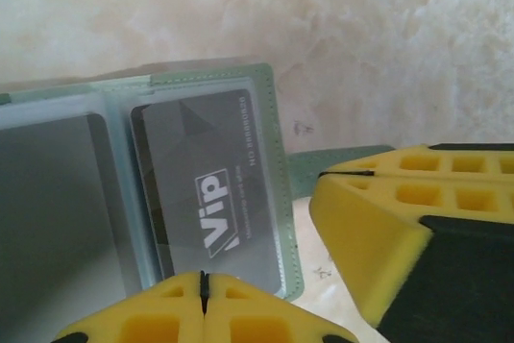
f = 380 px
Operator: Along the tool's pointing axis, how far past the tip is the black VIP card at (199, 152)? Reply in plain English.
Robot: To be level with the black VIP card at (199, 152), the gripper must still advance 2.1 inches.
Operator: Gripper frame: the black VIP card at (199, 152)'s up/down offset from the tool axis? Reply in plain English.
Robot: For the arm to point straight at the black VIP card at (199, 152), its up/down shift in the gripper's own frame is 0.5 inches up.
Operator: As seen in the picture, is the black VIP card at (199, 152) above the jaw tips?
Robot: Yes.
